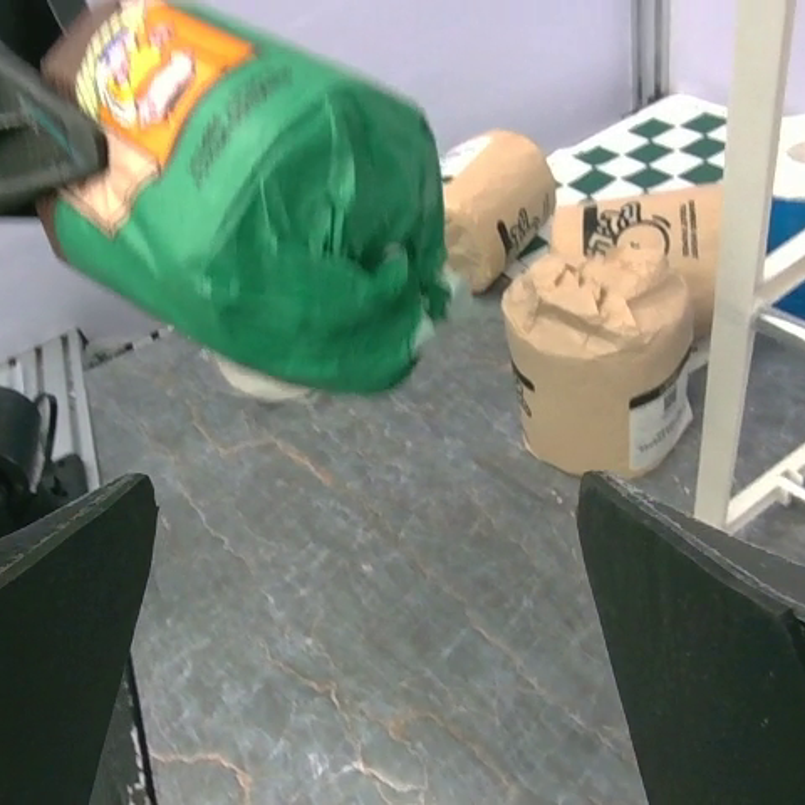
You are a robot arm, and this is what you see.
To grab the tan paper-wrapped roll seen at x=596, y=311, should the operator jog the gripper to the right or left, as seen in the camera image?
right
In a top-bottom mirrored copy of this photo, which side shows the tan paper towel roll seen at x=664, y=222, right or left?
right
